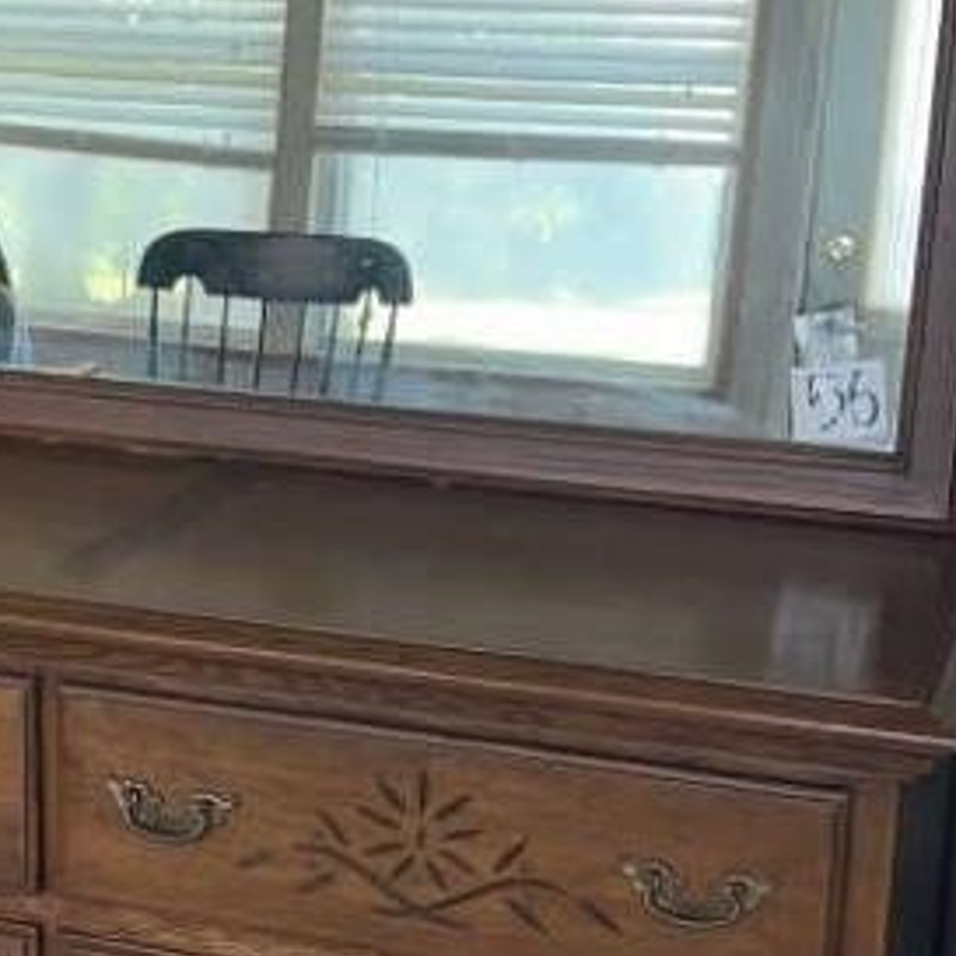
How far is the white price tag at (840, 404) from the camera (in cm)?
184.3
